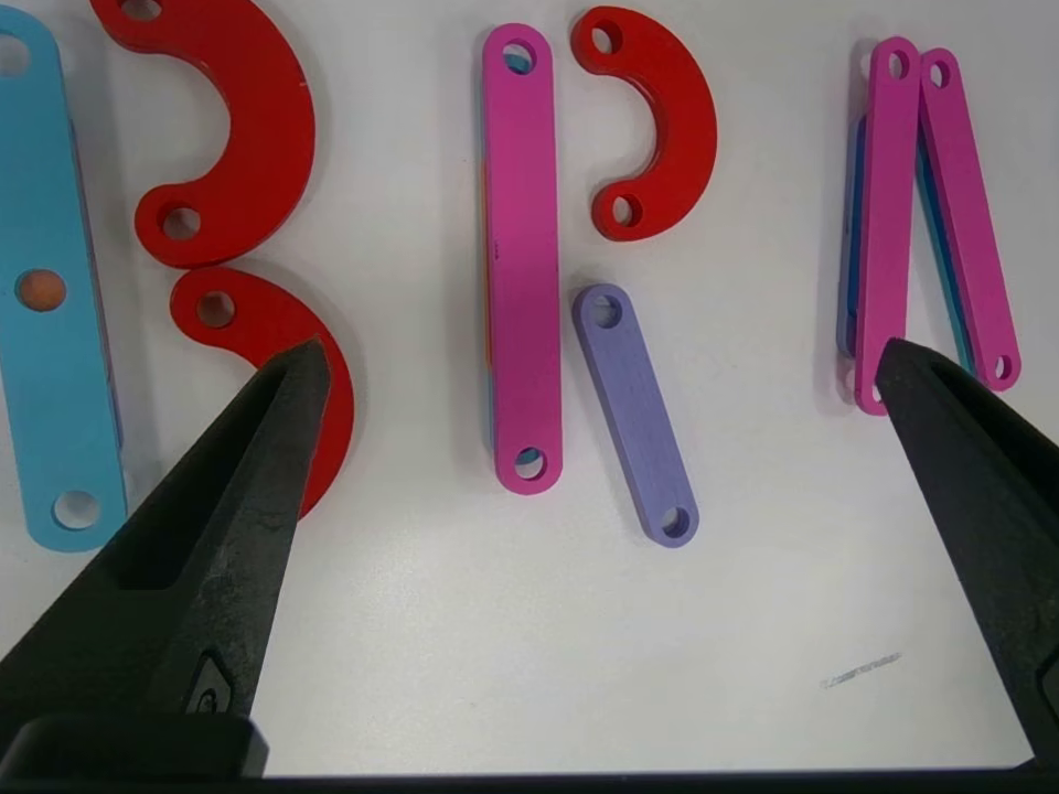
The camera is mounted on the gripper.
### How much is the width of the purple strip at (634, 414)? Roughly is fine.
0.02 m

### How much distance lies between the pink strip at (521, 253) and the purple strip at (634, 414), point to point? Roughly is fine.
0.06 m

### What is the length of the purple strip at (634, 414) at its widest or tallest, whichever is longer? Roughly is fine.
0.09 m

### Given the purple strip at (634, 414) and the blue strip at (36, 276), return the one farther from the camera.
the purple strip

